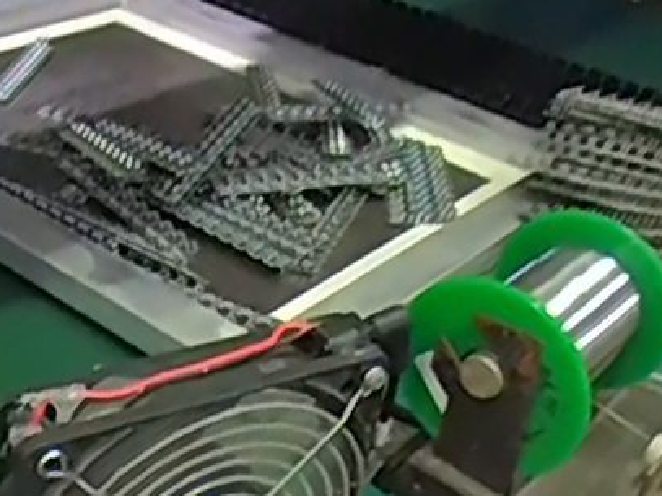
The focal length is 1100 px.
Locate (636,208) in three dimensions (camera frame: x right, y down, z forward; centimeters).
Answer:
(17.2, -2.1, 64.1)

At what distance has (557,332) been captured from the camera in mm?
338

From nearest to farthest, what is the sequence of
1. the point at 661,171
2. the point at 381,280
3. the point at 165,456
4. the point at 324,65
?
the point at 165,456 → the point at 381,280 → the point at 661,171 → the point at 324,65

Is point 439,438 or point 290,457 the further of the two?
point 439,438

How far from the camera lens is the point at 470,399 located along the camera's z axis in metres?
0.364

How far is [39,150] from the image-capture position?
0.684 metres

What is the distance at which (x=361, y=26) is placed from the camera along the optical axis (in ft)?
3.051

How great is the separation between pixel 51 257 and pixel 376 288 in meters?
0.169

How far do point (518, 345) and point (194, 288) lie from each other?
0.835ft

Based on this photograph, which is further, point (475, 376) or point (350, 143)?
point (350, 143)

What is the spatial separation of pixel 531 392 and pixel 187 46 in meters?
0.599

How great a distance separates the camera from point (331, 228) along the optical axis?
0.640m

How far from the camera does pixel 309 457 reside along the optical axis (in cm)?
33.8

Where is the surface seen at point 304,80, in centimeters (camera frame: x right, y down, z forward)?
(-2.0, -12.3, 82.1)

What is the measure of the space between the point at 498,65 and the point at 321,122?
0.177 metres

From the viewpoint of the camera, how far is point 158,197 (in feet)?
2.075

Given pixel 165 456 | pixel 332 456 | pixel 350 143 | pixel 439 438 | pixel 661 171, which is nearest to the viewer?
pixel 165 456

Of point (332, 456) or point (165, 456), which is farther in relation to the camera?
point (332, 456)

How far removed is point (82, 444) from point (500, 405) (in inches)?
5.53

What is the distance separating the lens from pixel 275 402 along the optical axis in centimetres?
32.0

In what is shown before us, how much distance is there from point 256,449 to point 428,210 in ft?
1.216

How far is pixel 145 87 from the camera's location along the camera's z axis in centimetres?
78.8

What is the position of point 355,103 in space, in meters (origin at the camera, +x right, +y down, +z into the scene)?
(0.016, -0.100, 0.773)
